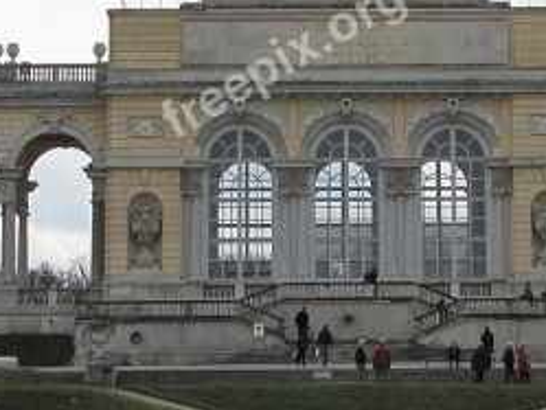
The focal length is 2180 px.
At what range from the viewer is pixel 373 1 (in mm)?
66274

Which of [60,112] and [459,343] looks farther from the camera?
[60,112]

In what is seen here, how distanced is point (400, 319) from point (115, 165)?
37.8 ft

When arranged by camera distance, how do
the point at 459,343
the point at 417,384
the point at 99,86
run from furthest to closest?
the point at 99,86 > the point at 459,343 > the point at 417,384

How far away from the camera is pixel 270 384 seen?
4845 centimetres

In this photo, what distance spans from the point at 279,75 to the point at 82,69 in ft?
22.6

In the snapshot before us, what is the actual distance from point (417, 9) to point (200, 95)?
710cm

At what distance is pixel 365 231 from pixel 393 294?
6906 millimetres

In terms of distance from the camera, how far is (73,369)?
52.3m

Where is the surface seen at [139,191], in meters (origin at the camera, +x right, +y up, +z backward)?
(-4.03, 0.40, -65.98)

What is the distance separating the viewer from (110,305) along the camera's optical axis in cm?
5993

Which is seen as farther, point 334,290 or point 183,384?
point 334,290

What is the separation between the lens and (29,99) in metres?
68.3

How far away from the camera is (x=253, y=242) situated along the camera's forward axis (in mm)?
66303

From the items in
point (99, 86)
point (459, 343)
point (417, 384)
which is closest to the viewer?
point (417, 384)

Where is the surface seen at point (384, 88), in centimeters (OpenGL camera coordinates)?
(337, 350, -6554)

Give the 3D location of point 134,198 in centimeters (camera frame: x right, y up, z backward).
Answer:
(-417, 20, -6599)

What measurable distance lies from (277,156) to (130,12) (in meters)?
6.27

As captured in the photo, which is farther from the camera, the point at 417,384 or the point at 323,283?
the point at 323,283

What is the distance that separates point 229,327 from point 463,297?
26.2 ft

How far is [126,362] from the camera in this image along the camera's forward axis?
5205 centimetres

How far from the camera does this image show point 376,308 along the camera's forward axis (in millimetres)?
59280

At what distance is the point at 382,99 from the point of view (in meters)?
65.7
